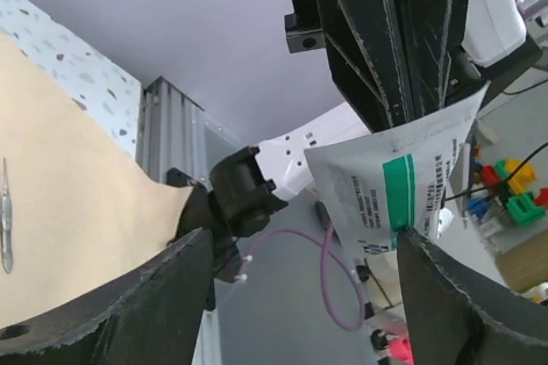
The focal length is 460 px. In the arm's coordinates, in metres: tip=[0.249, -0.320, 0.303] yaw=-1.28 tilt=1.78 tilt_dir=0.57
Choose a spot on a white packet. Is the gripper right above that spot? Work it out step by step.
White packet: pixel (381, 181)
Spot straight below the gripper: below the picture
Offset right in the picture ≈ -0.013 m
Offset up in the picture ≈ -0.022 m (as if seen from straight overhead; perspective puts the point's pixel above the landing spot)
Picture right, in the arm's axes = (cos(yaw), sin(yaw)) = (cos(-1.28), sin(-1.28)) = (0.287, -0.958)
Picture up, in the arm's axes = (-sin(yaw), cos(yaw)) = (0.958, 0.287)
Move = offset right * picture right + offset up * picture up = -0.013 * (0.287, -0.958) + (-0.022) * (0.958, 0.287) = (-0.025, 0.006) m
Target = tip + move = (0.249, -0.320) + (-0.025, 0.006) = (0.224, -0.314) m
Distance to move = sqrt((-0.025)^2 + 0.006^2) = 0.026 m
Lined up (within 0.02 m)? 0.026 >= 0.02, so no
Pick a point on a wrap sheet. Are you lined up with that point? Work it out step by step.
Wrap sheet: pixel (93, 217)
Spot straight below the gripper: below the picture
Offset right in the picture ≈ 0.007 m
Offset up in the picture ≈ 0.263 m
Picture right, in the arm's axes = (cos(yaw), sin(yaw)) = (cos(-1.28), sin(-1.28)) = (0.287, -0.958)
Picture up, in the arm's axes = (-sin(yaw), cos(yaw)) = (0.958, 0.287)
Move = offset right * picture right + offset up * picture up = 0.007 * (0.287, -0.958) + 0.263 * (0.958, 0.287) = (0.254, 0.069) m
Target = tip + move = (0.249, -0.320) + (0.254, 0.069) = (0.503, -0.251) m
Distance to move = sqrt(0.254^2 + 0.069^2) = 0.263 m
Lined up (within 0.02 m)? 0.263 >= 0.02, so no
